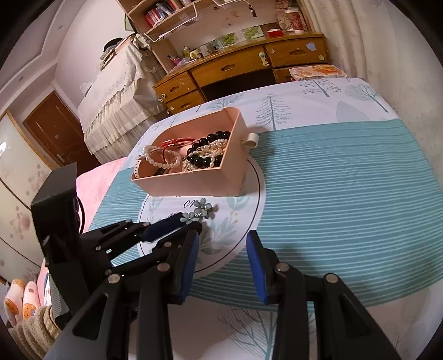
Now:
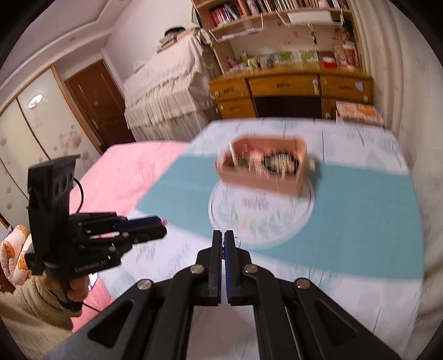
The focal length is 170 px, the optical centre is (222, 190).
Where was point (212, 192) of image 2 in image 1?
[140, 210]
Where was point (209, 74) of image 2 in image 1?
[153, 78]
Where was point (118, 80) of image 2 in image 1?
[72, 108]
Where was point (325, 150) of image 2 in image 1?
[275, 116]
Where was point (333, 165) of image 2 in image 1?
[288, 130]
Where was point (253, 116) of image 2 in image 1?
hidden
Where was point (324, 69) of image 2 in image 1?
[270, 39]
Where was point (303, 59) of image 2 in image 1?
[247, 38]
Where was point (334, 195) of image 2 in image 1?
[299, 175]
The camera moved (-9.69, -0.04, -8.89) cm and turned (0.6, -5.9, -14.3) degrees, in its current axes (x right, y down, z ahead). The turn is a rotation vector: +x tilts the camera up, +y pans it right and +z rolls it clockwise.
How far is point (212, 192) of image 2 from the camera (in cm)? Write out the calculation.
In image 1: (140, 210)
Lens distortion: too large to triangulate
Depth by eye ≈ 36.9 cm
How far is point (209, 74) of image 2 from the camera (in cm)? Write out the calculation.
In image 1: (153, 78)
Lens distortion: too large to triangulate
Depth by eye ≈ 122.9 cm
